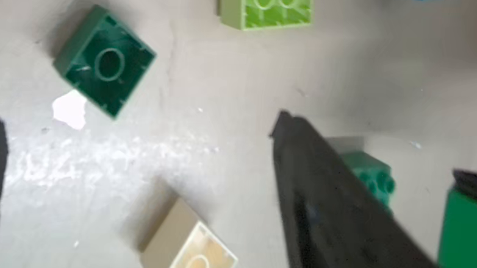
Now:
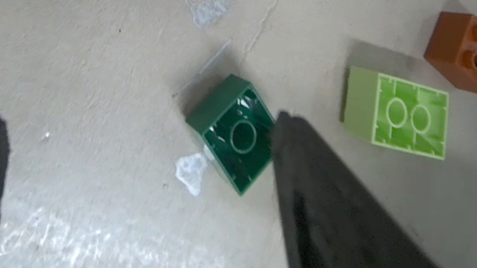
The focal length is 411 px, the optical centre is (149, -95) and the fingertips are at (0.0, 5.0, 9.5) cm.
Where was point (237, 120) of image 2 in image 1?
[101, 50]
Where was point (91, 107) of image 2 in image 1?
out of view
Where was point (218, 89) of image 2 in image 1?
[84, 22]
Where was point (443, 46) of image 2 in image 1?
out of view
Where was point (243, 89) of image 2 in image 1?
[101, 18]
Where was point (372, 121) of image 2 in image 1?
[241, 10]
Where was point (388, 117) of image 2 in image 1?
[256, 2]
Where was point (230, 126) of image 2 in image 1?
[95, 58]
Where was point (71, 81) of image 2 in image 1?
out of view
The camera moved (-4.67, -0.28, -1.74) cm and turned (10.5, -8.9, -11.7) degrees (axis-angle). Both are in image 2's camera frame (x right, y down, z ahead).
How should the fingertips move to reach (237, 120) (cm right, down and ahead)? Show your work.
Same point in image 1: (101, 50)
Lens distortion: small
Corrected for the turn = (101, 50) rotated by (-10.5, 8.9, 11.7) degrees = (125, 131)
Parallax in x = 125 − 237 = -112 px
Pixels from centre = 125 − 149 = -24 px
Depth = (focal length × move right − pixels from centre × move ahead) / parallax = (411 × (-4.67) − (-24) × (-1.74)) / (-112) = (-1919.37 − 41.76) / (-112) = -1961.13 / (-112) = 17.5 cm
Right of the camera ≈ 3.8 cm
Down from the camera ≈ 8.6 cm
From the fingertips = (right, down, depth) − fingertips = (3.8, 8.6, 17.5) − (0.0, 5.0, 9.5) = (3.8, 3.6, 8.0) cm
Between the fingers? no
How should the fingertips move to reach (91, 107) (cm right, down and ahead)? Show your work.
Same point in image 1: out of view, so can't triangulate
Depth ≈ 18.0 cm
Right of the camera ≈ -2.6 cm
Down from the camera ≈ 8.3 cm
From the fingertips = (right, down, depth) − fingertips = (-2.6, 8.3, 18.0) − (0.0, 5.0, 9.5) = (-2.6, 3.3, 8.5) cm
Between the fingers? no
